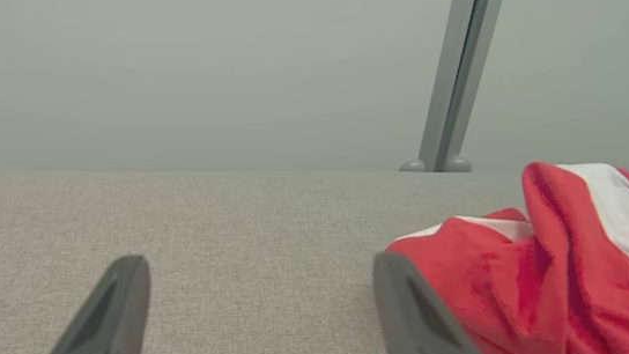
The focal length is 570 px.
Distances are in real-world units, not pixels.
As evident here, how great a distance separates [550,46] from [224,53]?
1.440 ft

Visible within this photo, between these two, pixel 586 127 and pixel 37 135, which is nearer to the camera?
pixel 37 135

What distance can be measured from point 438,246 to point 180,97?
0.536m

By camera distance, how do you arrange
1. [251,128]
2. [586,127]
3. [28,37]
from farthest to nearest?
1. [586,127]
2. [251,128]
3. [28,37]

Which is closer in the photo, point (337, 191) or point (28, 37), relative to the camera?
point (337, 191)

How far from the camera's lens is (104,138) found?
2.474 feet

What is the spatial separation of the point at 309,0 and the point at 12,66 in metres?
0.376

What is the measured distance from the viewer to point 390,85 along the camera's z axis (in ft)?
2.583

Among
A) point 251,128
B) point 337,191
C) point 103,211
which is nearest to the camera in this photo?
point 103,211

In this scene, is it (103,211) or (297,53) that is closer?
(103,211)

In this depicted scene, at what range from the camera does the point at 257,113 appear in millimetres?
774

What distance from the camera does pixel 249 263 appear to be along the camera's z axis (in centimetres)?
35.6

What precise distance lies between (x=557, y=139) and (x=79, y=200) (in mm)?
708

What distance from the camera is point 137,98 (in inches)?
29.06

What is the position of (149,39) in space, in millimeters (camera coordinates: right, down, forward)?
(-204, -168, 707)

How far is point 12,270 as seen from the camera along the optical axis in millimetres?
333

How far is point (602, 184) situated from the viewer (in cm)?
29.3

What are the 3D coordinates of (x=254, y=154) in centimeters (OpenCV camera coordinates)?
(-8.4, -3.1, 80.2)

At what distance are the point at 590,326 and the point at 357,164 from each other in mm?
595

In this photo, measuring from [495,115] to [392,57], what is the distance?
0.614 ft

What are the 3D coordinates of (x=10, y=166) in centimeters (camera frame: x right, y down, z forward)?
(-41.2, -1.6, 74.8)

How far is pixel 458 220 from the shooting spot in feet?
0.982

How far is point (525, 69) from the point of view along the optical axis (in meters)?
0.817
